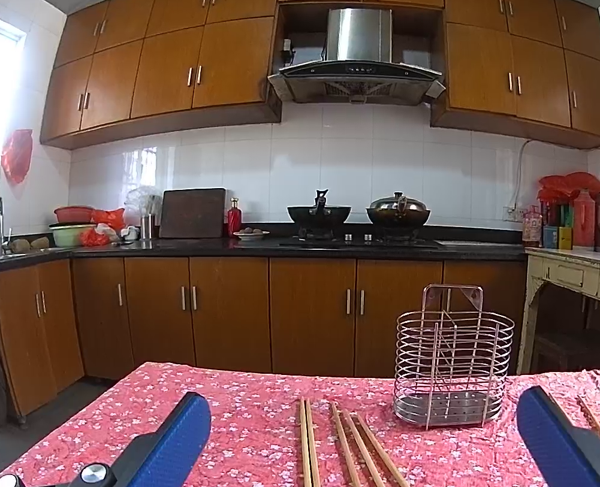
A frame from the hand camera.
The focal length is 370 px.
(1) does pixel [344, 197] sit closer to the lens than pixel [523, 100] does
Options: Yes | No
Solution: No
(2) i need the depth for pixel [182, 165]
Options: 223 centimetres | 400 centimetres
Solution: 223 centimetres
(3) How far apart are pixel [306, 475] and pixel [523, 100] in real space, point to point?
Options: 646 centimetres | 110 centimetres | 358 centimetres | 199 centimetres
Solution: 199 centimetres
(4) What is the distance between the camera and pixel [81, 114]?
Options: 119 centimetres | 192 centimetres
Solution: 192 centimetres
(5) How much distance separates the camera from pixel [214, 132]?
Options: 219 centimetres | 655 centimetres | 379 centimetres | 127 centimetres
Solution: 219 centimetres
(6) closest to cam between pixel [306, 475] and pixel [96, 311]?
Options: pixel [306, 475] | pixel [96, 311]
Solution: pixel [306, 475]
